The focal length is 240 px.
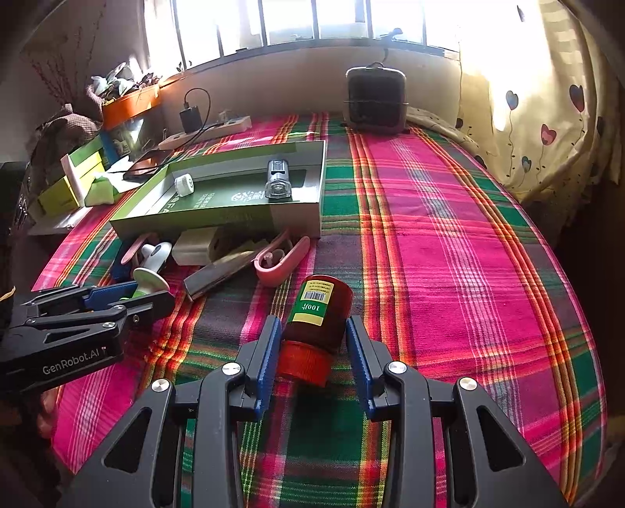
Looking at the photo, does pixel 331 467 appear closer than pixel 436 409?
No

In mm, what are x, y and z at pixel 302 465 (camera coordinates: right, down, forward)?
(-4, 99, 86)

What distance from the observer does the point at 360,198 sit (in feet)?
0.764

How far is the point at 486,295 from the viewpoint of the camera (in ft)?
0.461

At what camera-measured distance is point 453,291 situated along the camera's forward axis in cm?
14.8

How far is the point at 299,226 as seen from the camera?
189 millimetres

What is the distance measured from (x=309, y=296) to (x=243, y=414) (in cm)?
6.8

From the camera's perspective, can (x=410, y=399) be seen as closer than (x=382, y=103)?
Yes

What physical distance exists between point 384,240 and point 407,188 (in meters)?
0.097

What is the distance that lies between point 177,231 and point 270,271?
116 mm

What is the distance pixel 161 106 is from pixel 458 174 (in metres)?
0.850

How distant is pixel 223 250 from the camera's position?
0.192 meters

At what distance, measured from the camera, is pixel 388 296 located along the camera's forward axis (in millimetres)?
150

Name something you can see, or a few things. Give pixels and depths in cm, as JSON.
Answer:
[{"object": "pink-green plaid cloth", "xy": [449, 273], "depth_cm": 15.9}]

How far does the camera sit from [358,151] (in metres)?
0.327

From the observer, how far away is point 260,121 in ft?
1.765

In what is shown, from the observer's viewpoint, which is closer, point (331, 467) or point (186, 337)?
point (331, 467)

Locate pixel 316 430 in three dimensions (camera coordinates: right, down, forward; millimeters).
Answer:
(3, 84, 99)
